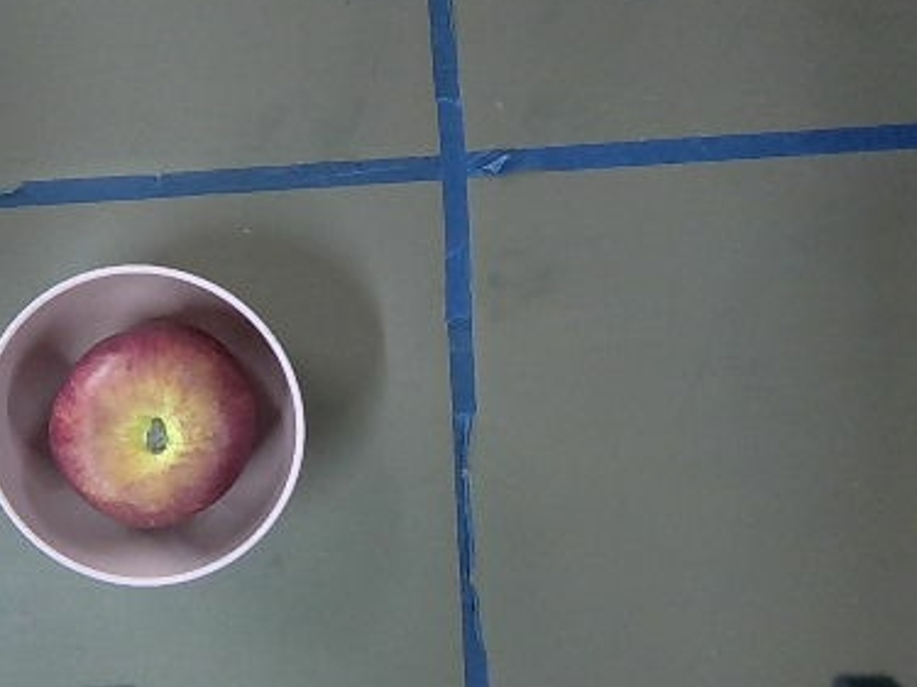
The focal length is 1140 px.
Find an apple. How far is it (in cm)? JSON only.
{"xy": [152, 431], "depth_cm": 39.9}
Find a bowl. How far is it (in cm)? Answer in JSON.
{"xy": [99, 304], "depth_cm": 43.5}
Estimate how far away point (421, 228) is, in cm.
45.5
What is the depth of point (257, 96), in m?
0.450
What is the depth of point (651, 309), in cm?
45.7
